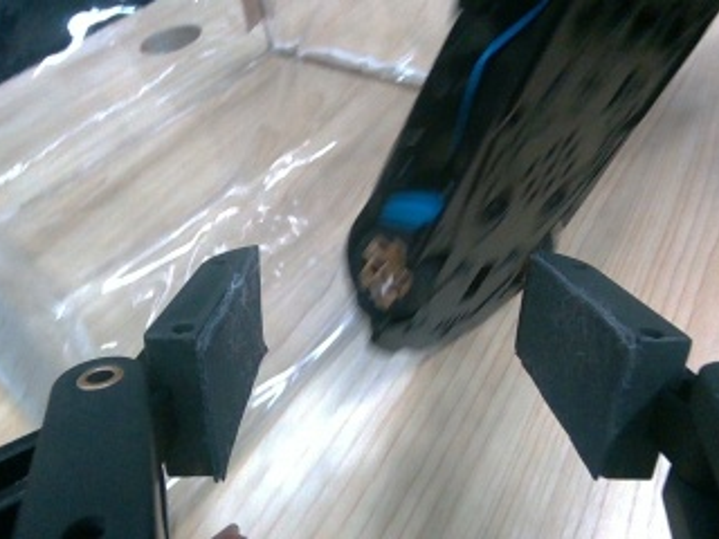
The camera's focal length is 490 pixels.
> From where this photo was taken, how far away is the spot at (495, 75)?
The spot at (495, 75) sits about 9.2 centimeters away.
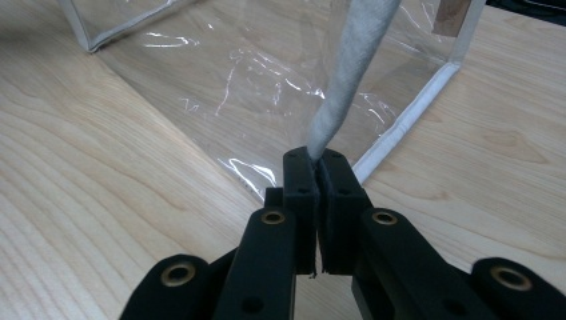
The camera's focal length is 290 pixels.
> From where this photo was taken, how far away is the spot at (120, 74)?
The spot at (120, 74) sits about 23.1 centimeters away.
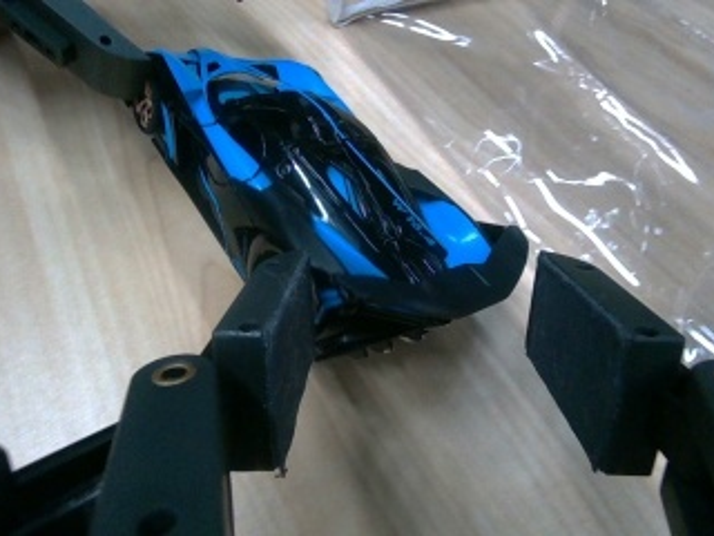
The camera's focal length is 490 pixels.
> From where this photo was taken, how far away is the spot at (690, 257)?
The spot at (690, 257) sits about 17.5 centimeters away.
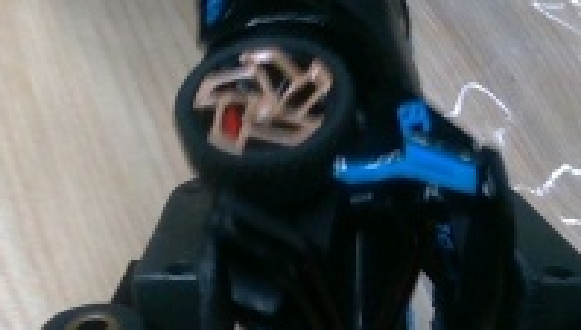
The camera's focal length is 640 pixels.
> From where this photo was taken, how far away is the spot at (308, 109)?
The spot at (308, 109) sits about 8.1 centimeters away.
